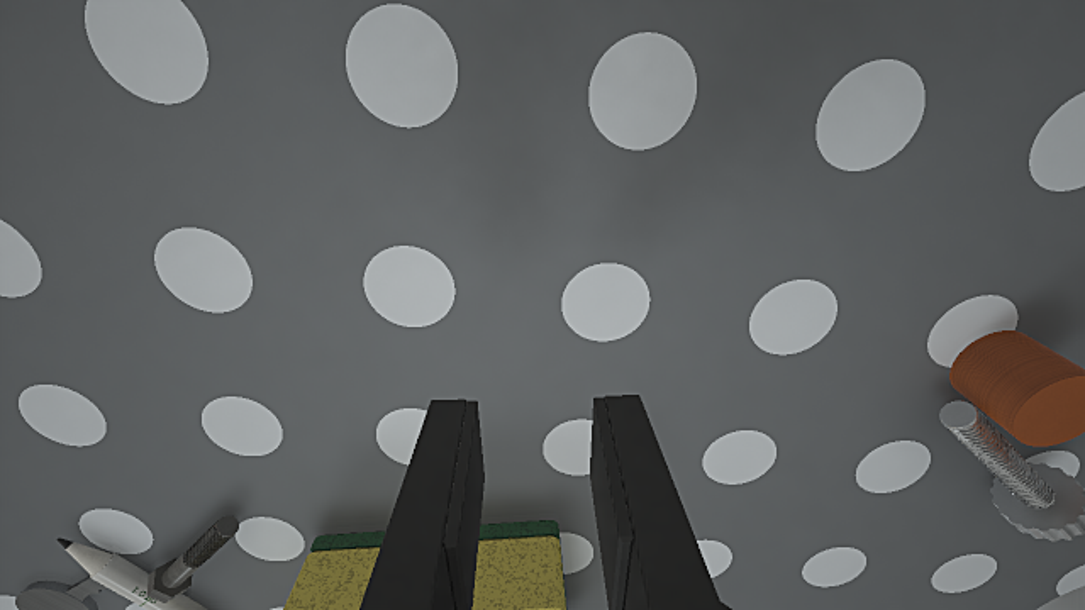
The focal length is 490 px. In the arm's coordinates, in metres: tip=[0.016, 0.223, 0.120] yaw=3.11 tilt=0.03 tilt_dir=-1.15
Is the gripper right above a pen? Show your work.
Pen: at (122, 576)
Spot straight below the gripper: (535, 307)
Error right in the picture ~ -0.159 m
Error up in the picture ~ -0.109 m
Picture right, in the arm's axes = (cos(yaw), sin(yaw)) = (cos(3.11), sin(3.11)) = (-1.000, 0.032)
Picture up, in the arm's axes = (-sin(yaw), cos(yaw)) = (-0.032, -1.000)
Move = error right * picture right + error up * picture up = -0.159 * (-1.000, 0.032) + (-0.109) * (-0.032, -1.000) = (0.162, 0.104) m
Goal = tip + move = (0.016, 0.223) + (0.162, 0.104) = (0.178, 0.327) m
Length of the move = sqrt(0.162**2 + 0.104**2) = 0.193 m
Lined up (within 0.02 m)? 0.193 >= 0.02, so no
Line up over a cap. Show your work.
Cap: at (1023, 387)
Spot straight below the gripper: (535, 307)
Error right in the picture ~ 0.133 m
Error up in the picture ~ -0.016 m
Picture right, in the arm's axes = (cos(yaw), sin(yaw)) = (cos(3.11), sin(3.11)) = (-1.000, 0.032)
Picture up, in the arm's axes = (-sin(yaw), cos(yaw)) = (-0.032, -1.000)
Move = error right * picture right + error up * picture up = 0.133 * (-1.000, 0.032) + (-0.016) * (-0.032, -1.000) = (-0.132, 0.020) m
Goal = tip + move = (0.016, 0.223) + (-0.132, 0.020) = (-0.116, 0.243) m
Length of the move = sqrt((-0.132)**2 + 0.020**2) = 0.134 m
Lined up before moving (within 0.02 m)? 0.134 >= 0.02, so no
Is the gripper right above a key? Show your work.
Key: at (60, 595)
Spot straight below the gripper: (535, 307)
Error right in the picture ~ -0.193 m
Error up in the picture ~ -0.125 m
Picture right, in the arm's axes = (cos(yaw), sin(yaw)) = (cos(3.11), sin(3.11)) = (-1.000, 0.032)
Picture up, in the arm's axes = (-sin(yaw), cos(yaw)) = (-0.032, -1.000)
Move = error right * picture right + error up * picture up = -0.193 * (-1.000, 0.032) + (-0.125) * (-0.032, -1.000) = (0.197, 0.119) m
Goal = tip + move = (0.016, 0.223) + (0.197, 0.119) = (0.213, 0.342) m
Length of the move = sqrt(0.197**2 + 0.119**2) = 0.230 m
Lined up (within 0.02 m)? 0.230 >= 0.02, so no
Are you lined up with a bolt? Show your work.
Bolt: at (177, 573)
Spot straight below the gripper: (535, 307)
Error right in the picture ~ -0.134 m
Error up in the picture ~ -0.103 m
Picture right, in the arm's axes = (cos(yaw), sin(yaw)) = (cos(3.11), sin(3.11)) = (-1.000, 0.032)
Picture up, in the arm's axes = (-sin(yaw), cos(yaw)) = (-0.032, -1.000)
Move = error right * picture right + error up * picture up = -0.134 * (-1.000, 0.032) + (-0.103) * (-0.032, -1.000) = (0.137, 0.099) m
Goal = tip + move = (0.016, 0.223) + (0.137, 0.099) = (0.153, 0.322) m
Length of the move = sqrt(0.137**2 + 0.099**2) = 0.169 m
Lined up (within 0.02 m)? 0.169 >= 0.02, so no
